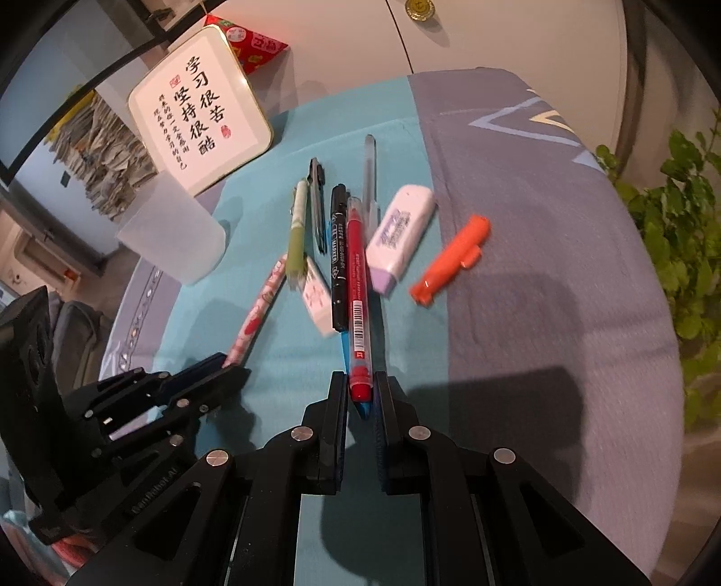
The depth at the spot at column 162, row 316 is 0.240 m.
The straight-line distance between the spot at column 162, row 316 and the spot at column 459, row 116 is 0.372 m.
Of the two, the spot at column 122, row 318 and the spot at column 549, row 209, the one nearest the camera is the spot at column 549, row 209.
The spot at column 225, row 246 sits 0.246 m from the camera.
How much farther the spot at column 328, row 293 is than the spot at column 540, row 360 from the camera: 0.053 m.
The spot at column 459, row 116 appears at a camera distance of 0.220 m.
